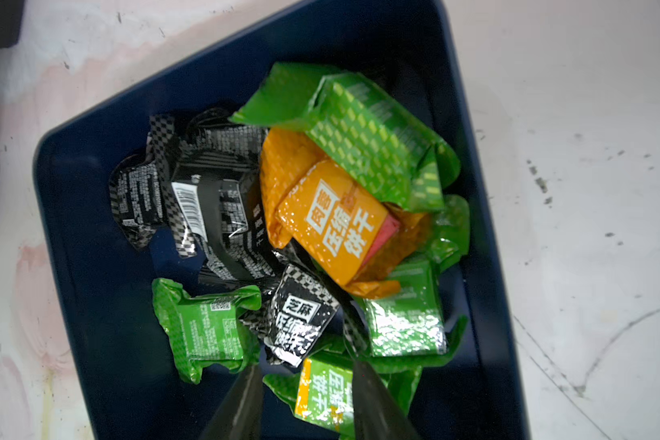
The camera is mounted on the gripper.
Q: how to center the jaws on the heaped cookies at pixel (x=331, y=221)? left or right, up or down, how much
Report lengths in inches. Just the number. Positive means right and down.
A: (+0.4, -1.7)
Q: how to center the jaws on the green packet at pixel (x=325, y=395)? left or right, up or down, how much
Report lengths in inches. Just the number. Positive means right and down.
A: (+0.4, +1.6)
Q: In the direction the fingers point, how far is the navy storage box at pixel (x=88, y=280) ahead of the jaws? Report lengths in inches. Just the number.
A: 2.1
